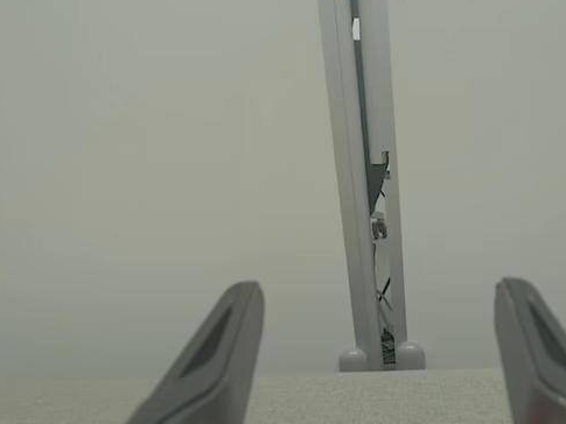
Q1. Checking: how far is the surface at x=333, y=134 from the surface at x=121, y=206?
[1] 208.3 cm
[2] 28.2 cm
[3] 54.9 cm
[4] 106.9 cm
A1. [2]

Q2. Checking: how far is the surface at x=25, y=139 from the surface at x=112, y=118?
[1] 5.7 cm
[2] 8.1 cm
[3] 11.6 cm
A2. [3]

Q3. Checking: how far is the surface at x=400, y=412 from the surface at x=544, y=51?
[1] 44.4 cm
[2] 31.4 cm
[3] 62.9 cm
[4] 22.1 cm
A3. [1]

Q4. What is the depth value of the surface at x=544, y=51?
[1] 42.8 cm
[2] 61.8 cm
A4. [2]

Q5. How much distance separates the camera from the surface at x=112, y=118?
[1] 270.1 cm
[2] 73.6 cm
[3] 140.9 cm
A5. [2]

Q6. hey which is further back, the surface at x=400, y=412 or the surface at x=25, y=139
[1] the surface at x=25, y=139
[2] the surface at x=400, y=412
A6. [1]

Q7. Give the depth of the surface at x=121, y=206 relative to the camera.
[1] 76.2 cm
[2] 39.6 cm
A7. [1]

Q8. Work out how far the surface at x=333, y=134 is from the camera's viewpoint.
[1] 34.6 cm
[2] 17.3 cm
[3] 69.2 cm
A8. [3]

